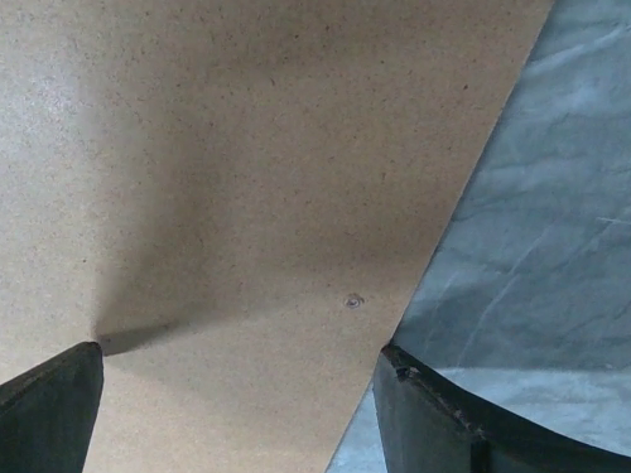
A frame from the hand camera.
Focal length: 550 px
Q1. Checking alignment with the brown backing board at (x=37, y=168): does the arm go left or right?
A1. Left.

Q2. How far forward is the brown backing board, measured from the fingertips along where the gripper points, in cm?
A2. 1.9 centimeters.

